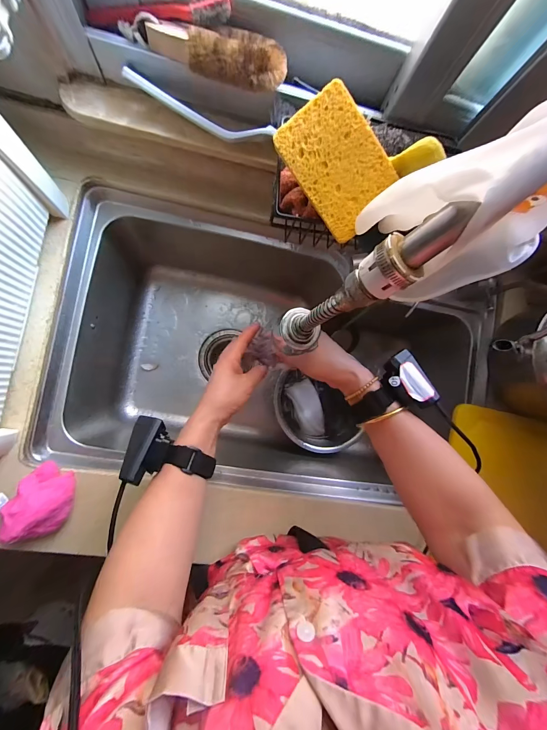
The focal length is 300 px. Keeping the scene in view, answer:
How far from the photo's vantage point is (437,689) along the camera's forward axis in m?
0.169

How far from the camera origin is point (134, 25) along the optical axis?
0.336 meters

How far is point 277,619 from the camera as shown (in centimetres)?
22.1

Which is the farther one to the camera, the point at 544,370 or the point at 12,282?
the point at 544,370

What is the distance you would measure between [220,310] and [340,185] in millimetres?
484

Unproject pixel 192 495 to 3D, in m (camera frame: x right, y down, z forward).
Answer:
(-0.086, 0.138, 0.319)

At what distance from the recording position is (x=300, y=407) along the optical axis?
2.228 ft

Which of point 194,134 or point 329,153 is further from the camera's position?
point 194,134

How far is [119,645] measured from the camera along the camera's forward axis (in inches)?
8.80

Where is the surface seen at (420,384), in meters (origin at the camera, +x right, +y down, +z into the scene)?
(0.167, 0.022, 0.342)

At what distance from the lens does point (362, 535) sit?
18.25 inches

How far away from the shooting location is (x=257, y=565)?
1.177ft

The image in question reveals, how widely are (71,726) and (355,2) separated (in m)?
0.771

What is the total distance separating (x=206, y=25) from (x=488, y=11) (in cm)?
27.1

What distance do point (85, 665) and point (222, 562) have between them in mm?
213

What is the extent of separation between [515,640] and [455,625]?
1.35 inches

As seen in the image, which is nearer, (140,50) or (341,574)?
(341,574)

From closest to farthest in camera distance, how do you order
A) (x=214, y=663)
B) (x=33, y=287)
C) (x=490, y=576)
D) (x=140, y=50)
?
(x=214, y=663) < (x=490, y=576) < (x=140, y=50) < (x=33, y=287)

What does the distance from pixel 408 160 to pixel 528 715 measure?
1.199 ft

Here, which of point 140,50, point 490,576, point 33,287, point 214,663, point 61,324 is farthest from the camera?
point 61,324

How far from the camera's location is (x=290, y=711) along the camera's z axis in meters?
0.171

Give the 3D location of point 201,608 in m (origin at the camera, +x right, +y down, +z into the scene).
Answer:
(-0.058, 0.196, 0.243)

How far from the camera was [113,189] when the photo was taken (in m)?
0.468
